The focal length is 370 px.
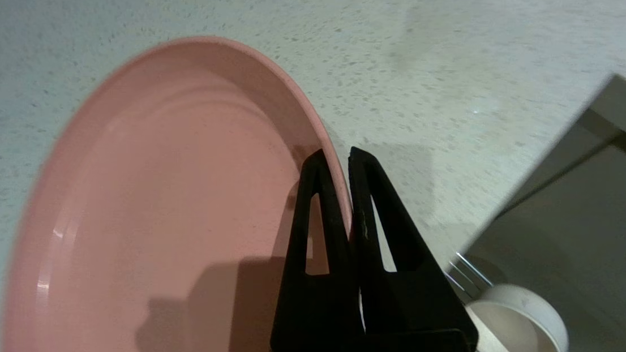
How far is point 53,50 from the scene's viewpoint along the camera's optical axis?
28.5 cm

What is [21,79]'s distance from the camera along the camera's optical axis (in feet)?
0.900

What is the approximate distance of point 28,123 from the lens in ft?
0.841

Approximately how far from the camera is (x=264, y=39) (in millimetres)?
271

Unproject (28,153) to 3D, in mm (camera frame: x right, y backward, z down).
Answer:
(-192, -245, -15)

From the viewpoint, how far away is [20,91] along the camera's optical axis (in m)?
0.269

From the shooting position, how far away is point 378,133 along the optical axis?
0.748 ft

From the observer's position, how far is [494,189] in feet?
0.691

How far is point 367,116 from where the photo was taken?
0.766 ft

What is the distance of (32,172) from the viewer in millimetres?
239
